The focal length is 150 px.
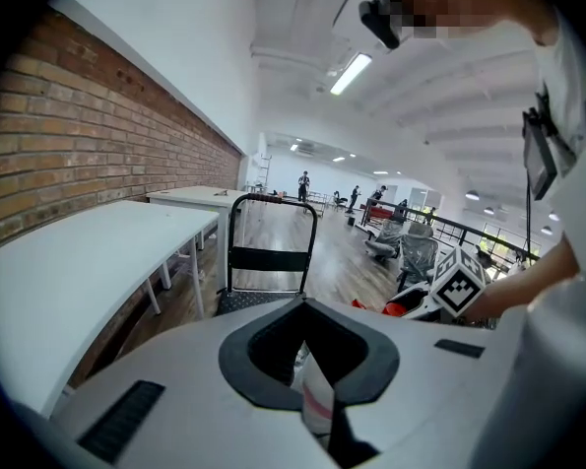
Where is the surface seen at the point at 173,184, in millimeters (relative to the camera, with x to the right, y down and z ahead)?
(-988, -400, 1015)

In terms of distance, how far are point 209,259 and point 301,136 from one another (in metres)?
3.38

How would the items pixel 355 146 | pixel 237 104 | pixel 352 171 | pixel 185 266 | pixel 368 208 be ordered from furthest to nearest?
pixel 352 171 → pixel 368 208 → pixel 355 146 → pixel 237 104 → pixel 185 266

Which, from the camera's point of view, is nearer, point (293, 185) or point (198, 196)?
point (198, 196)

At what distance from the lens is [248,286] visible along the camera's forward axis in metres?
1.29

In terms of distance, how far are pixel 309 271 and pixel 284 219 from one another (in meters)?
2.28

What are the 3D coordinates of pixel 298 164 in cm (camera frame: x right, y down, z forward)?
(19.8, -249.9, 495.9)

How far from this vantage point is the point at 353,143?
3.41 meters

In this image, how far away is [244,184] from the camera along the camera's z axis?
3431 mm

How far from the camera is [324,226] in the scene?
3.88 m

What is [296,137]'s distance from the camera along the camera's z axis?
10.731ft

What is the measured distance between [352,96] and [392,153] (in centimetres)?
202.6

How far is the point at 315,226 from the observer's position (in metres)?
0.91

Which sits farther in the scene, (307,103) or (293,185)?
(293,185)

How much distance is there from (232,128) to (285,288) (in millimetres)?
2143

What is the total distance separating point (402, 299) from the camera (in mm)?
278

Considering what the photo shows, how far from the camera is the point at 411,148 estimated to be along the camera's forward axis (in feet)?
11.42

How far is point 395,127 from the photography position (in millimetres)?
3258

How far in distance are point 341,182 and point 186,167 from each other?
4.85 metres

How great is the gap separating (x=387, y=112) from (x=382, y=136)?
691mm

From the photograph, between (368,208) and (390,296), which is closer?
(390,296)

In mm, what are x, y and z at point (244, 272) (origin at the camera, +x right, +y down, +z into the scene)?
(-489, 386, 1463)

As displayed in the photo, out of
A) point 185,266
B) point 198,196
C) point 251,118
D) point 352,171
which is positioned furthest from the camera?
point 352,171
